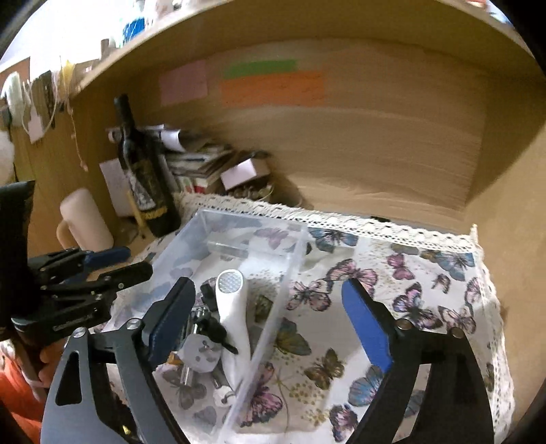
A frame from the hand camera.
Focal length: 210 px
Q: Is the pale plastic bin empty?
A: No, there are several objects inside it.
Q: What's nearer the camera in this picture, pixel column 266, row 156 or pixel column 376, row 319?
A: I'd say pixel column 376, row 319.
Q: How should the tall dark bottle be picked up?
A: Grip it firmly around the body and keep it upright as you lift, since it is tall and could tip over.
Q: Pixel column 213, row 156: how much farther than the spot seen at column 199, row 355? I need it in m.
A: 0.185 m farther.
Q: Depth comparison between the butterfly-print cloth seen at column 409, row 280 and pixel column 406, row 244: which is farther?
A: Pixel column 406, row 244, by depth.
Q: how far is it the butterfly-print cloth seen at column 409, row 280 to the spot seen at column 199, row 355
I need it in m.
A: It's about 0.290 m.
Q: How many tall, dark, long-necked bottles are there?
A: There is one tall, dark, long-necked bottle.
